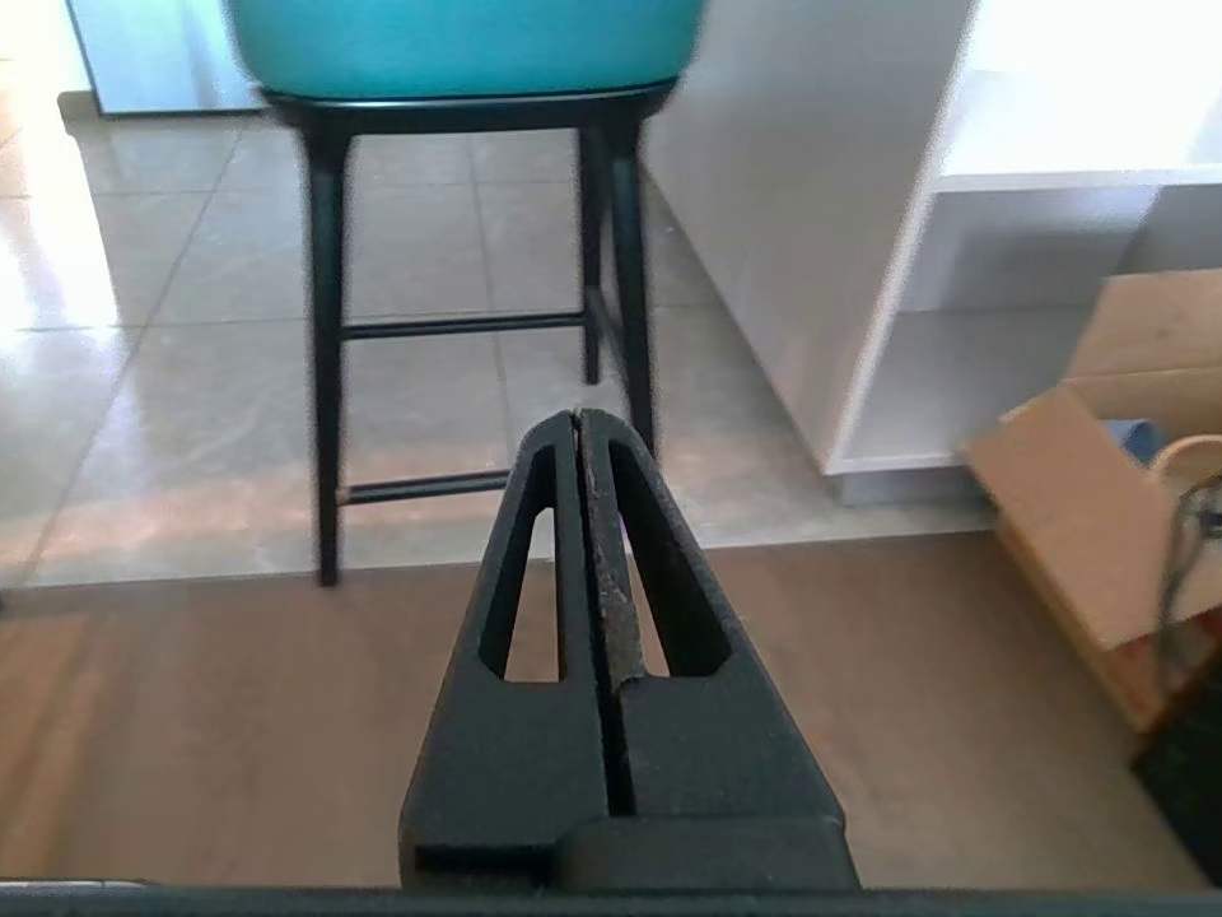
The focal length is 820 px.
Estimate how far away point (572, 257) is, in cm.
165.9
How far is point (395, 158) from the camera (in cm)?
206.4
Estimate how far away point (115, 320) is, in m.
1.462
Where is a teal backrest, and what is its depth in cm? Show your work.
Pixel: (329, 49)
Endpoints: (239, 49), (691, 49)
Size in the image = 691 − 239 = 452 px
Actual size ≈ 36.0 cm
Depth = focal length × actual size / size in the image = 820 × 36.0 / 452 = 65.3 cm
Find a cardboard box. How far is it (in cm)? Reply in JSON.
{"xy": [1194, 329], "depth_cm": 88.4}
